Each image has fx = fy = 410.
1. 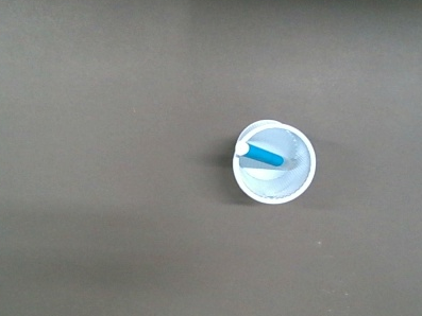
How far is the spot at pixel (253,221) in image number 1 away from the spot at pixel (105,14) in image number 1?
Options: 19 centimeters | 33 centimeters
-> 33 centimeters
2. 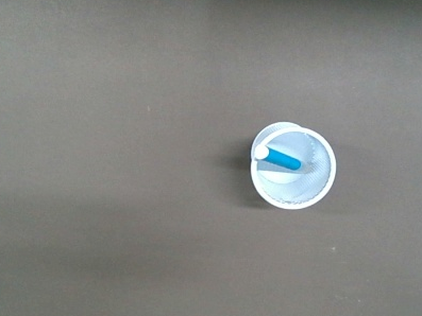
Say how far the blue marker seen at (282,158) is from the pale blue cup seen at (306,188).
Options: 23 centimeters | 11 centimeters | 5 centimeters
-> 5 centimeters
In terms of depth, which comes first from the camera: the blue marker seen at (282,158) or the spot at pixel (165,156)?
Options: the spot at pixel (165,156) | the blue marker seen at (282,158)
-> the blue marker seen at (282,158)
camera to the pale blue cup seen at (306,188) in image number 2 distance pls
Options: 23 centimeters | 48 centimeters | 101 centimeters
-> 48 centimeters
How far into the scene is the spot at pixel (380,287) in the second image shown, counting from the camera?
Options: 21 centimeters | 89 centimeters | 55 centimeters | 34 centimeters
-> 55 centimeters
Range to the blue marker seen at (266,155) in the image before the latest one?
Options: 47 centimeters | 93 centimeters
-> 47 centimeters
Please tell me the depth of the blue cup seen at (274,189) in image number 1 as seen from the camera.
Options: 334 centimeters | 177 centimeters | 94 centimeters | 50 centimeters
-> 50 centimeters
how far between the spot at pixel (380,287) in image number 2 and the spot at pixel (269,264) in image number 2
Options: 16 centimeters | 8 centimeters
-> 16 centimeters
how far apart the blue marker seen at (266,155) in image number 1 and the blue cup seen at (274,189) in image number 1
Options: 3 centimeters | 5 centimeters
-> 5 centimeters
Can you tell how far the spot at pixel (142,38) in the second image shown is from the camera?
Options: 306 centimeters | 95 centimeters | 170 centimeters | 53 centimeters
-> 53 centimeters
